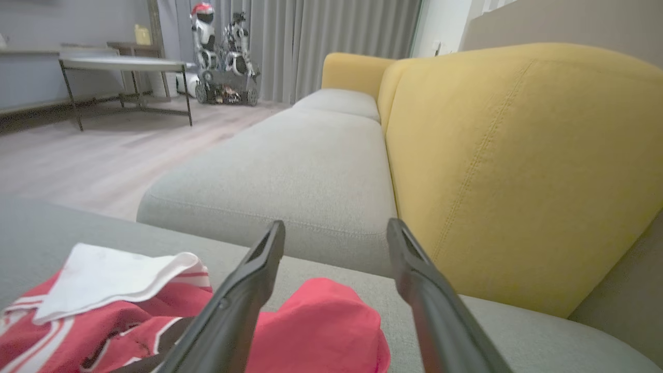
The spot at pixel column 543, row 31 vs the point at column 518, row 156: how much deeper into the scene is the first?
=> 0.378 m
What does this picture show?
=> A gripper's view of a grey and yellow sofa with red and white fabric lying on it, and a table and robots in the room behind.
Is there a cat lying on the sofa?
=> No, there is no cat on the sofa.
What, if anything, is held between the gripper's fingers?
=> The gripper's fingers are open and don't appear to be holding anything.
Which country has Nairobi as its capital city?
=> Kenya
